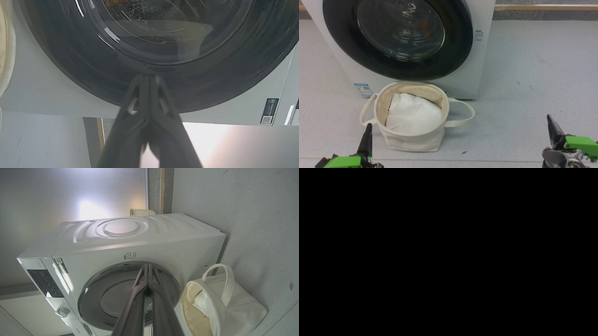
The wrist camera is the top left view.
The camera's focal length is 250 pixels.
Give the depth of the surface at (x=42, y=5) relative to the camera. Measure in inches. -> 16.4 inches
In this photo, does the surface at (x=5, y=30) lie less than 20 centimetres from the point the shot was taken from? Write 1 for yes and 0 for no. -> 0
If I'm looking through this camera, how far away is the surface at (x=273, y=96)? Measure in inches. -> 19.3 inches
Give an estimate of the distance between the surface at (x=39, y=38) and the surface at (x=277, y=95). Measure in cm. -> 46.2 centimetres
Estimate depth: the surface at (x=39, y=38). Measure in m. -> 0.457 metres
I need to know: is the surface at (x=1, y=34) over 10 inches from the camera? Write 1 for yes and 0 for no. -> 1
